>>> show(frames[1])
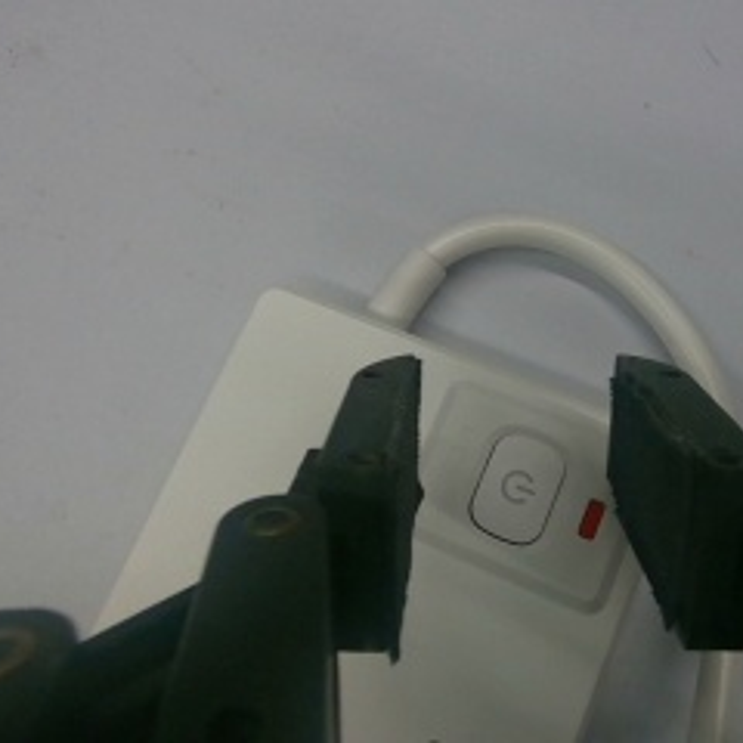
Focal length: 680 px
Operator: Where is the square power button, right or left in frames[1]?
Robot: right
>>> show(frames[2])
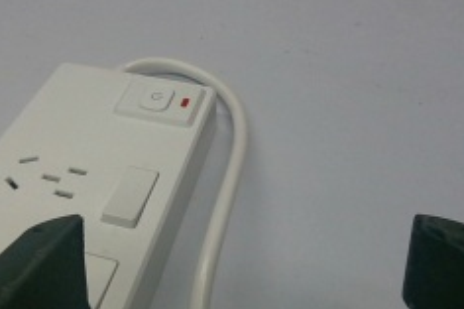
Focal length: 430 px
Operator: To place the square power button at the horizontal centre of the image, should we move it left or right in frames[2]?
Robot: right
